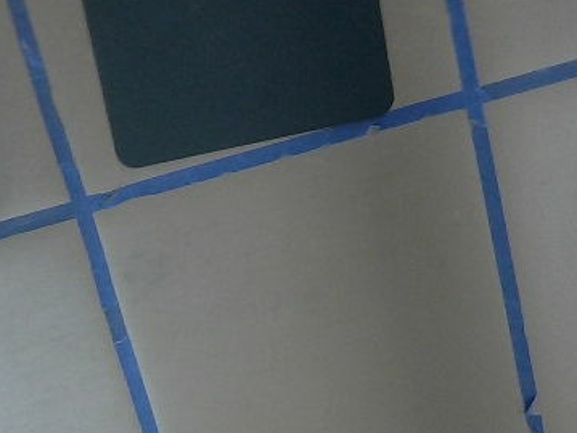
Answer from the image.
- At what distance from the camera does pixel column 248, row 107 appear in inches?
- ~17.2 inches.
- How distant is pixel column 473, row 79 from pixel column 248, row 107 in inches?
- ~5.2 inches.
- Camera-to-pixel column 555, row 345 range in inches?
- ~18.8 inches.
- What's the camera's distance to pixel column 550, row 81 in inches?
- ~17.9 inches.
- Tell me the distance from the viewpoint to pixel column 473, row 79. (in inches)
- ~17.7 inches.
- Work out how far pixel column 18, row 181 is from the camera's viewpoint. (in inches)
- ~16.9 inches.
